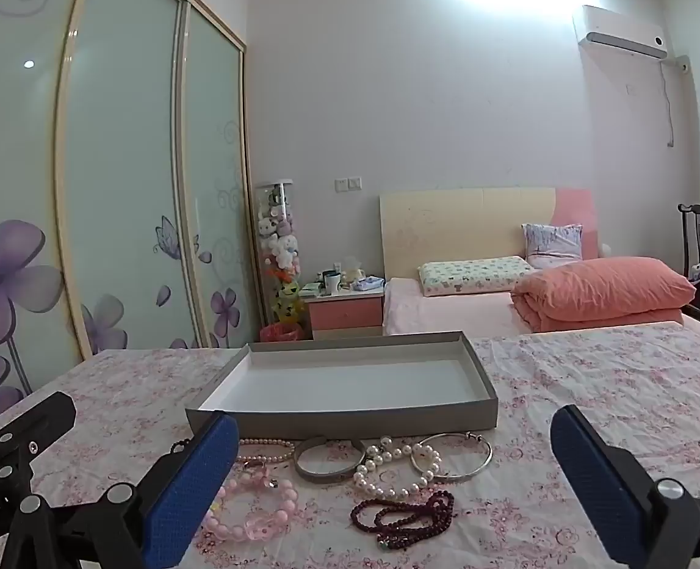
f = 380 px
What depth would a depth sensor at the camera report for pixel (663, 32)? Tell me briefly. Approximately 5.7 feet.
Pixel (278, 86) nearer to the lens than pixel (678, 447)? no
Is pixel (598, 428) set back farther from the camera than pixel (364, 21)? no
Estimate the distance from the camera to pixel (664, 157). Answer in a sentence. I'd estimate 6.8 feet.
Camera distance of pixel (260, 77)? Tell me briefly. 7.7 feet, roughly.
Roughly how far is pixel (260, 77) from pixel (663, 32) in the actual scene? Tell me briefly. Close to 10.8 feet.
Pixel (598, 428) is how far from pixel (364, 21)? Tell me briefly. Best guess: 9.1 feet.
